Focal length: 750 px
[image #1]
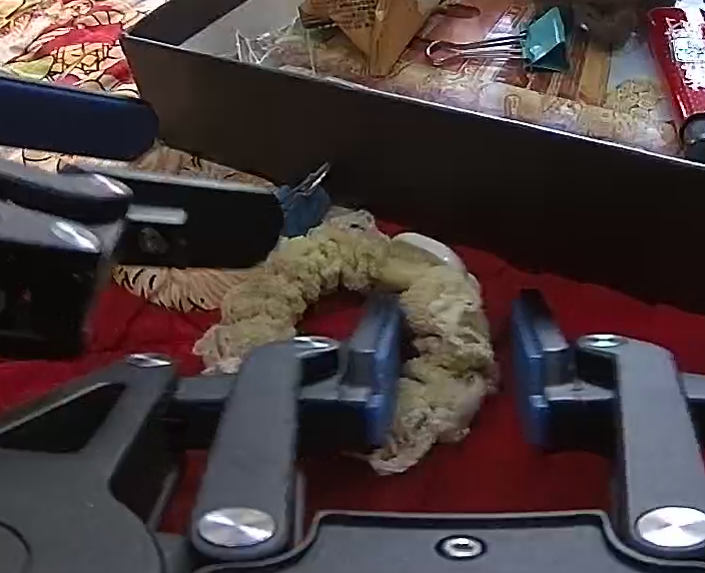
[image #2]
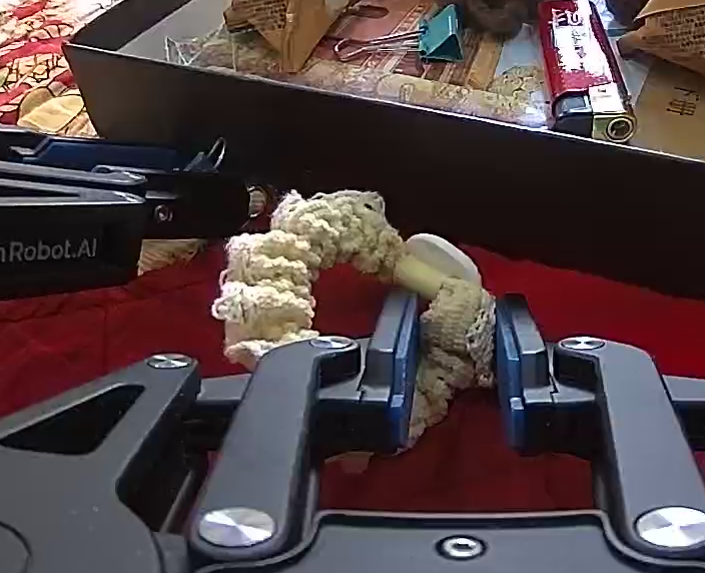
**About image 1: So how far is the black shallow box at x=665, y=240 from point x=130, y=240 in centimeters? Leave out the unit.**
11.1

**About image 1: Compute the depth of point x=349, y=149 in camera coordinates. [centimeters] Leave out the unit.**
18.9

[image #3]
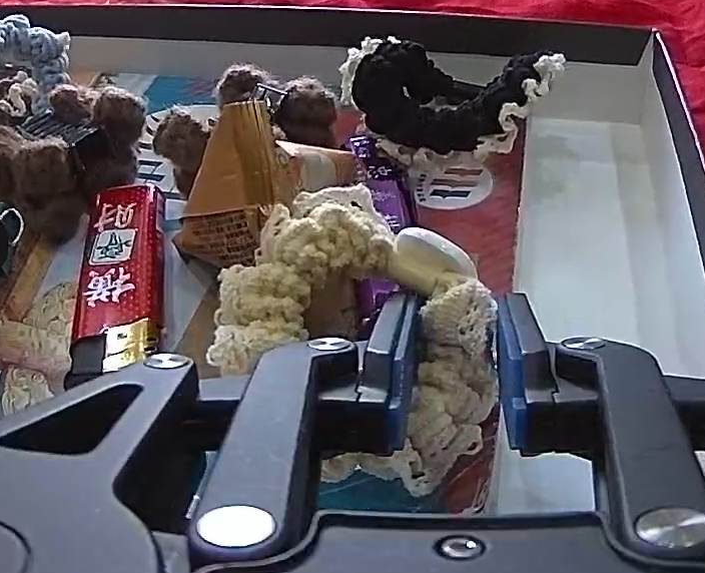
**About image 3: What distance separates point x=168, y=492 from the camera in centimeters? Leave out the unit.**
8.1

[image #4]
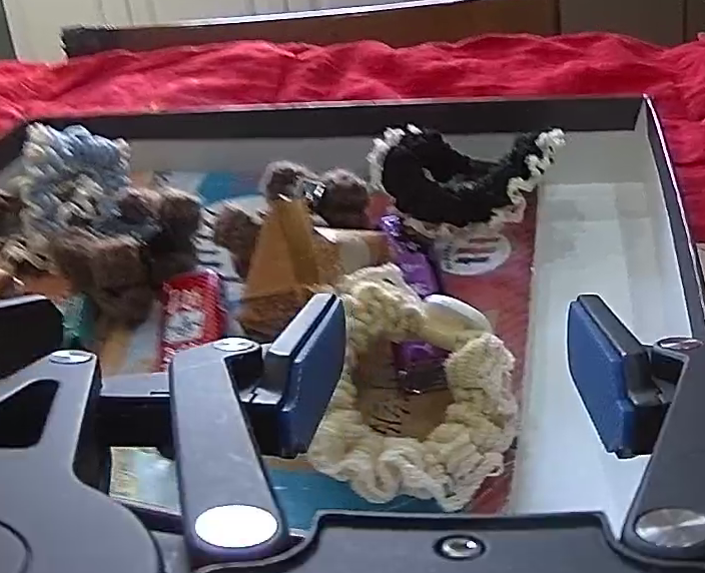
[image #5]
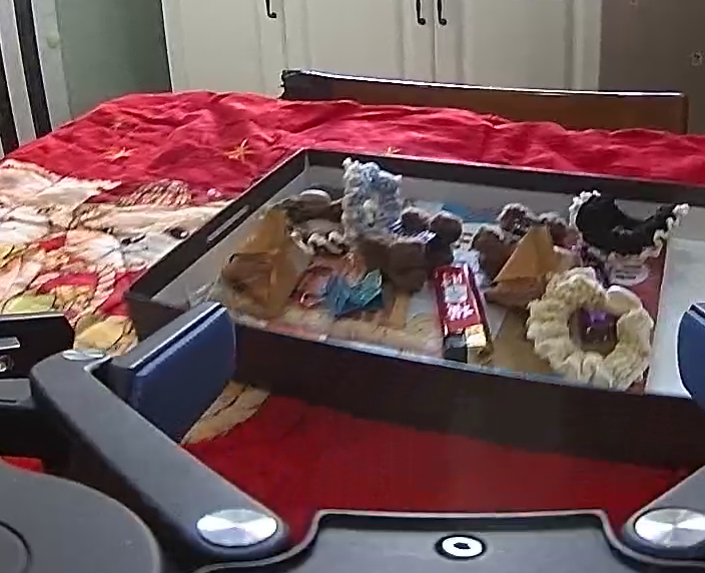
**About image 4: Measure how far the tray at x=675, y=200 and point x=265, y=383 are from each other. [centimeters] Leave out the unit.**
17.2

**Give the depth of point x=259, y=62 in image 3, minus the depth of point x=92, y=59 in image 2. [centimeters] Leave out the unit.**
5.1

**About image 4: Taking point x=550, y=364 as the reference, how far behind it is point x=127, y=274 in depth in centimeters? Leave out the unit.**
3.5

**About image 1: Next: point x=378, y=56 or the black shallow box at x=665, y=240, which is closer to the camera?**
black shallow box at x=665, y=240

